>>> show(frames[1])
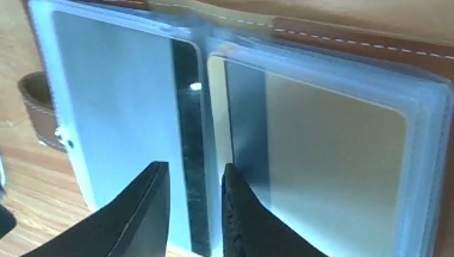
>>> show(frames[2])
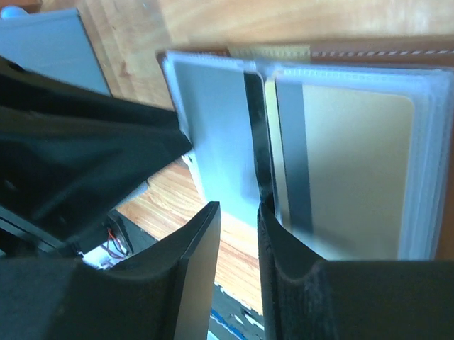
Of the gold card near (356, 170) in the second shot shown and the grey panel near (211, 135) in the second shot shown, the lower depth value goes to the gold card.
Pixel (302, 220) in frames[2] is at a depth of 5.1 in.
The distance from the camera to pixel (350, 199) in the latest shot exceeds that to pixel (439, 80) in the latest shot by 1.3 in.
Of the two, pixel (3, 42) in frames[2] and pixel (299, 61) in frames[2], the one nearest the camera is pixel (299, 61) in frames[2].
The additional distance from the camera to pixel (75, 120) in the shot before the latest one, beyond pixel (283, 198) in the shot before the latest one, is 1.7 in.
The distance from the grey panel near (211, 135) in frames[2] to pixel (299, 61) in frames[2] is 2.4 in.
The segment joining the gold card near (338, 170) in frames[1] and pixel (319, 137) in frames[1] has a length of 0.4 in.
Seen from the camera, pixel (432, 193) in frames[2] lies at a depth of 3.4 in.
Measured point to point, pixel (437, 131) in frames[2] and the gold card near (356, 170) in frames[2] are 1.1 in apart.
